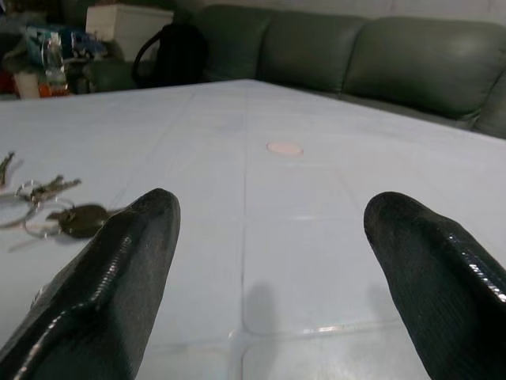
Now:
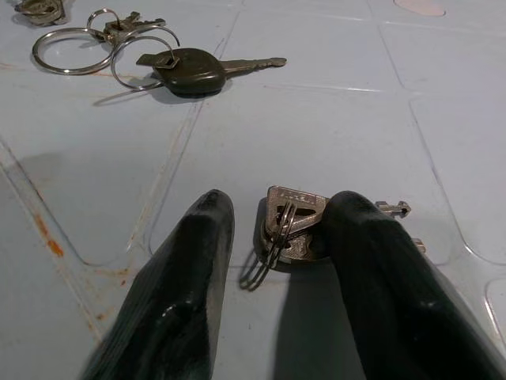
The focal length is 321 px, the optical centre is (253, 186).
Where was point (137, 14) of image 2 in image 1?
[61, 178]
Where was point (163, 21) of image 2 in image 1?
[79, 182]
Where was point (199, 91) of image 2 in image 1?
[88, 234]
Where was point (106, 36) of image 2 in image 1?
[31, 198]
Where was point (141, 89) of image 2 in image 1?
[46, 236]
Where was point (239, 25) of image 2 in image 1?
[138, 178]
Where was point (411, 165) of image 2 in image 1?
[227, 271]
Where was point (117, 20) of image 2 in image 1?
[41, 187]
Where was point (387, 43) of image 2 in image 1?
[246, 181]
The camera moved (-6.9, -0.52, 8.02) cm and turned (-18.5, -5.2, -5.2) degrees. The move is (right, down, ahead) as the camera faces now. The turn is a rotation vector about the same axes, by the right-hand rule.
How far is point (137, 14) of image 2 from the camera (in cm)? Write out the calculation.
Match in image 1: (61, 178)
Lens distortion: small
Without the rotation = (61, 178) rotated by (18.5, 5.2, 5.2) degrees = (93, 56)
Parallax in x = 93 - 137 = -44 px
Pixels from centre = 93 - 253 = -160 px
Depth = (focal length * move right - pixels from centre * move ahead) / parallax = (321 * (-6.9) - (-160) * 8.02) / (-44) = (-2214.9 - (-1283.2)) / (-44) = -931.7 / (-44) = 21.2 cm
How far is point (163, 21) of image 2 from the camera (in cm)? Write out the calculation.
Match in image 1: (79, 182)
Lens distortion: small
Without the rotation = (79, 182) rotated by (18.5, 5.2, 5.2) degrees = (111, 62)
Parallax in x = 111 - 163 = -52 px
Pixels from centre = 111 - 253 = -142 px
Depth = (focal length * move right - pixels from centre * move ahead) / parallax = (321 * (-6.9) - (-142) * 8.02) / (-52) = (-2214.9 - (-1138.84)) / (-52) = -1076.06 / (-52) = 20.7 cm
